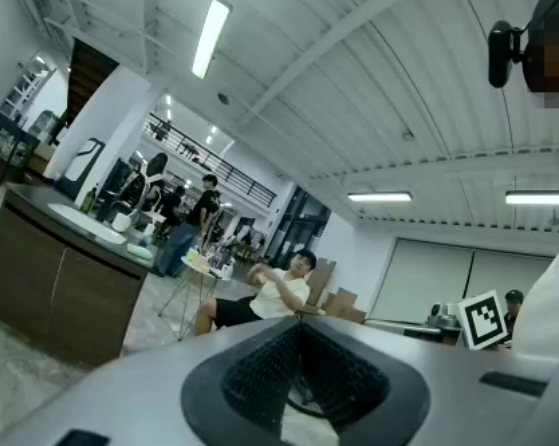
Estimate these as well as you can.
Please compare point (476, 139) and point (422, 137) and say which is nearer to the camera. Point (476, 139).
Point (456, 240) or the soap at pixel (140, 251), which one's closer? The soap at pixel (140, 251).
Determine whether point (304, 139) or point (359, 31) is closer to the camera. Point (359, 31).
how far away is point (463, 247) from the camera in this shot 3.02m.
Can you tell how far point (237, 91) is from the camera? 2.62m.
How far is point (463, 247) located from the soap at pixel (140, 251)? 4.72m.
Please compute the straight-line distance between point (359, 31) and point (456, 240). 3.76m.
I need the actual distance from point (476, 139) to point (237, 91), not the on-screen one. 3.07m.
